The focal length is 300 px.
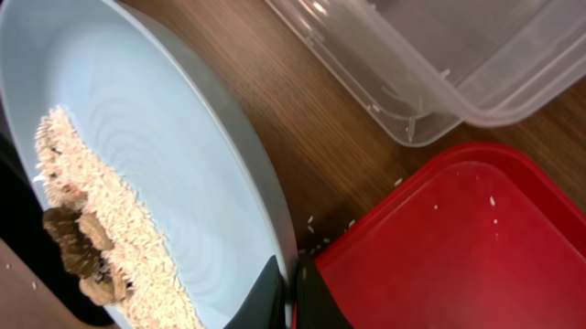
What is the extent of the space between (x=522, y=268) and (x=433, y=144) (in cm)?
11.5

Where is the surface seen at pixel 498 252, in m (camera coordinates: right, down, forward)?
(0.154, 0.066, 0.222)

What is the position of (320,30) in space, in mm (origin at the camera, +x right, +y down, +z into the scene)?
(20, -99, 219)

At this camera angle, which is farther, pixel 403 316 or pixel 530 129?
pixel 403 316

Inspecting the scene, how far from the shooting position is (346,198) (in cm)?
23.3

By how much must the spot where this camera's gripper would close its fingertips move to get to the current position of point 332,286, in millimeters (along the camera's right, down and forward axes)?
(33, 65, 145)

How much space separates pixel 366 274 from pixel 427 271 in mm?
46

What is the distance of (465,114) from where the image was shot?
12.2 centimetres

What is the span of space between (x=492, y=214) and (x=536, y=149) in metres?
0.056

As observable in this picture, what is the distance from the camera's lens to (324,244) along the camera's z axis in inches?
9.39

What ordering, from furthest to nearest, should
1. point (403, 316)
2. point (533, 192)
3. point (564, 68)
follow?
point (403, 316) > point (533, 192) > point (564, 68)

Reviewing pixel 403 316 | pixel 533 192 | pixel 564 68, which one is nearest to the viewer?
pixel 564 68

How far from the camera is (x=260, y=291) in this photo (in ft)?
0.223

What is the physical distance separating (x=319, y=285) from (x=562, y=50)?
24.1cm

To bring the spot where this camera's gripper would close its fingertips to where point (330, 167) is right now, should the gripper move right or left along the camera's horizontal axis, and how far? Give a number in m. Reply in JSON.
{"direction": "right", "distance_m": 0.029}

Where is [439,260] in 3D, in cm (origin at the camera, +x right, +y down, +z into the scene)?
(11.3, 7.3, 22.8)

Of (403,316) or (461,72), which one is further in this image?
(403,316)

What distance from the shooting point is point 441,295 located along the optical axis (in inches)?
9.07

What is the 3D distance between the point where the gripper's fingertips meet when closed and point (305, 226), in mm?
144

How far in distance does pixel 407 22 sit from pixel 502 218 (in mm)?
160

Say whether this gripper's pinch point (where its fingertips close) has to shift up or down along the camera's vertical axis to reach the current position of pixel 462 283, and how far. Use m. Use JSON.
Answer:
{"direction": "down", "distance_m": 0.058}

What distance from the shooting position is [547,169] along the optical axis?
0.215 metres

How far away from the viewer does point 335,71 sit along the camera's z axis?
0.727 feet

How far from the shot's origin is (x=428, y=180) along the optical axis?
0.222 m

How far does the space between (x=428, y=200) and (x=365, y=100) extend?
0.292ft

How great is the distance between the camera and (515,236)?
219 mm
